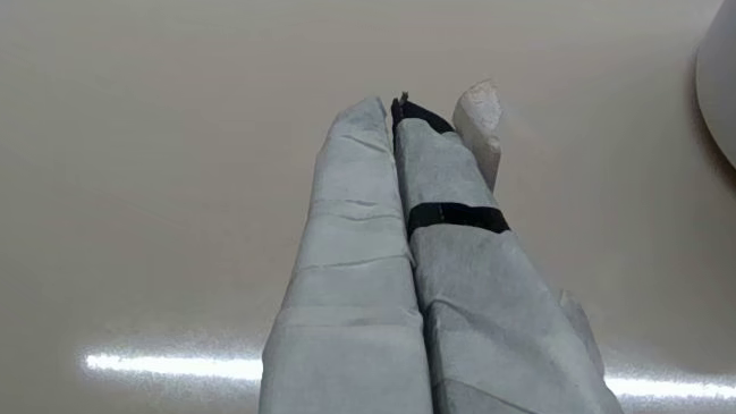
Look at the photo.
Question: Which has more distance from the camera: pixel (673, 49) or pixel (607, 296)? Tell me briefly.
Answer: When pixel (607, 296) and pixel (673, 49) are compared by camera distance, the farther is pixel (673, 49).

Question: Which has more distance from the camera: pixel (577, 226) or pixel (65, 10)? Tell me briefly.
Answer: When pixel (65, 10) and pixel (577, 226) are compared by camera distance, the farther is pixel (65, 10).

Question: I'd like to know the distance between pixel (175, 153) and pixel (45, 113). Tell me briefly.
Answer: The actual distance between pixel (175, 153) and pixel (45, 113) is close to 0.042 meters.

